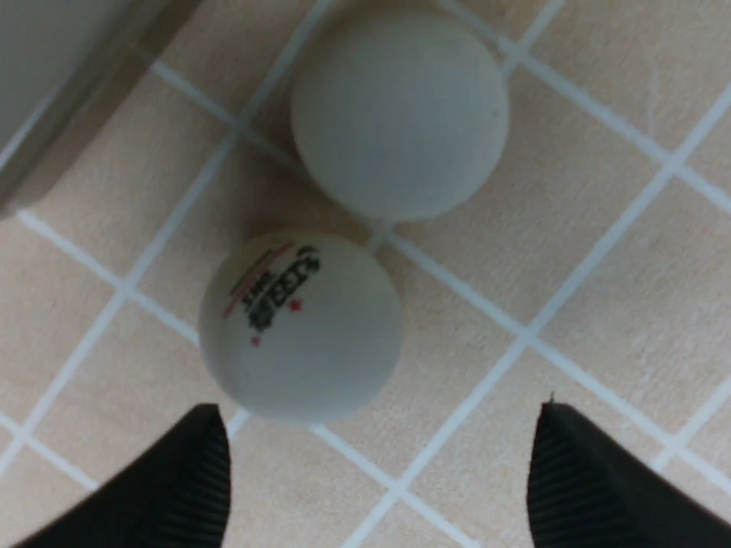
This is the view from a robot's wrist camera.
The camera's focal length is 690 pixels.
Prompt: How far away from the viewer does the printed ball at pixel (300,328) sit? No need to be exact.
Response: 122 mm.

Prompt: What's the distance to the spot at pixel (196,278) from the camera position? No need to be exact.
Response: 158 mm.

Prompt: Not the pixel distance, the real one: how far is the printed ball at pixel (300,328) from the spot at pixel (374,328)? No need to be exact.
Response: 14 mm.

Prompt: Depth reading at the spot at pixel (105,183)? No need to be exact.
Response: 157 mm.

